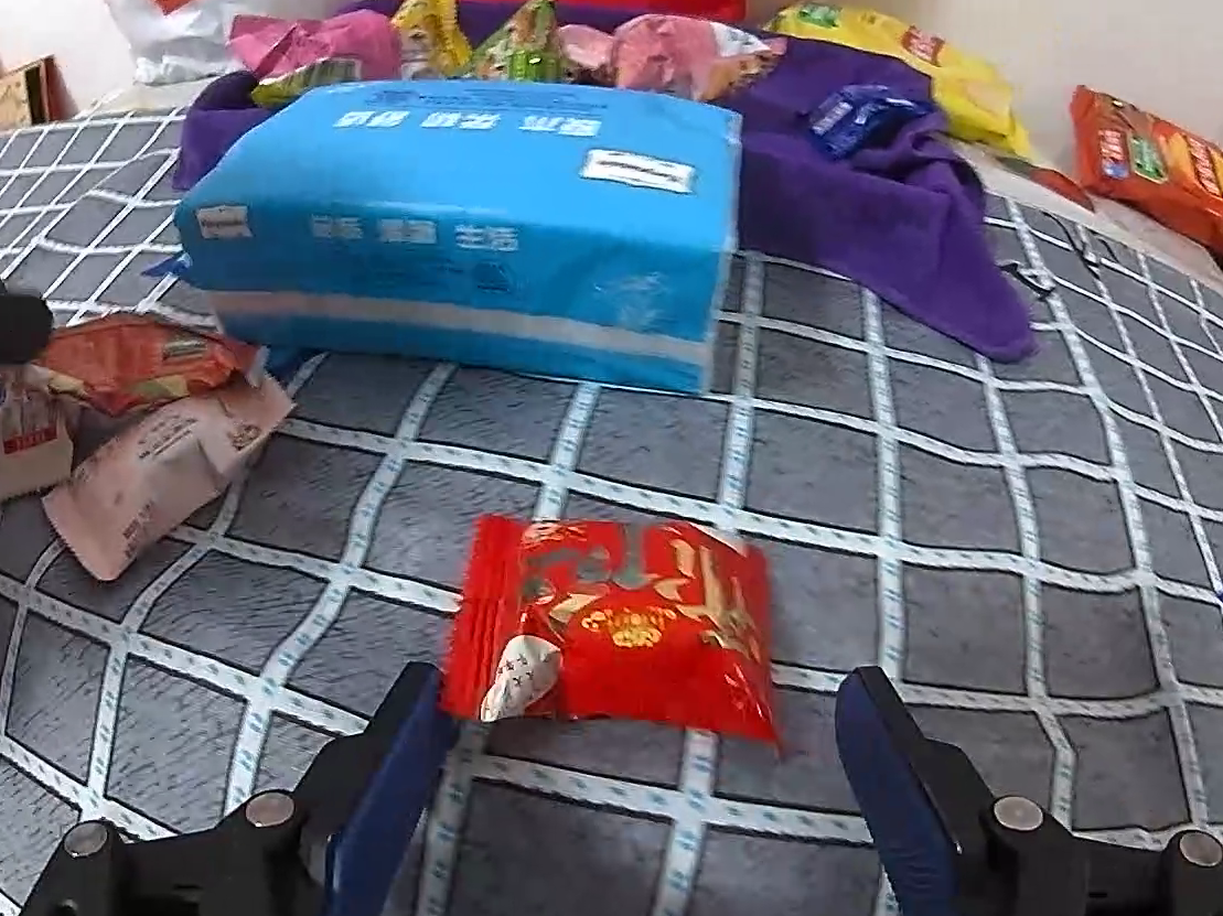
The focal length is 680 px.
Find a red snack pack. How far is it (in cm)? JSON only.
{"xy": [578, 617], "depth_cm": 11.8}
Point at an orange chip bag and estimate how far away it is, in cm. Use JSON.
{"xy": [1141, 160], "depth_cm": 33.9}
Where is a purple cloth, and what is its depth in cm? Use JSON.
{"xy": [891, 219], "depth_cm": 21.2}
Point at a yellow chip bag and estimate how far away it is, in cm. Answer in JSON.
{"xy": [971, 90], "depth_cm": 33.8}
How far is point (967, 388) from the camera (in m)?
0.204
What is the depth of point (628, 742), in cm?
12.2
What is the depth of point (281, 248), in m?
0.154
